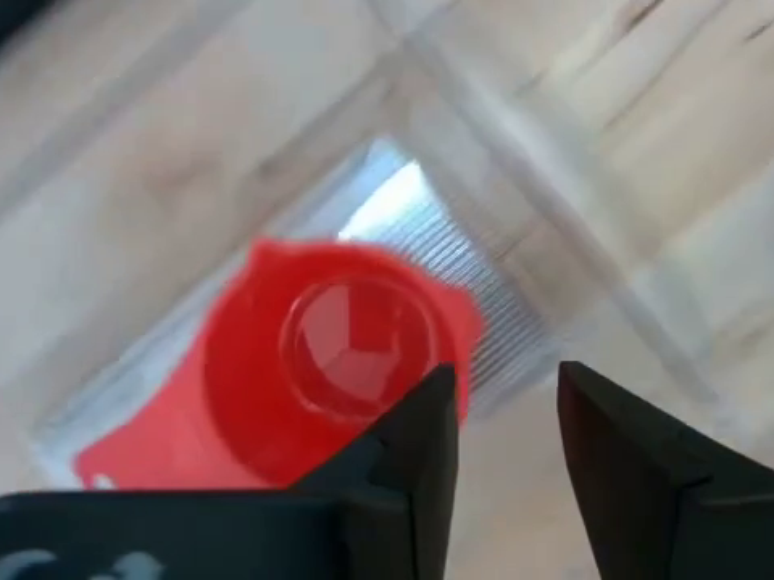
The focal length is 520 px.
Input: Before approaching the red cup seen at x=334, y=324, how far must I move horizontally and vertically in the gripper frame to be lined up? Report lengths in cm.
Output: left: 5.9 and down: 2.5
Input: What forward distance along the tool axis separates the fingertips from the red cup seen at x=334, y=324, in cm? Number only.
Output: 9.0
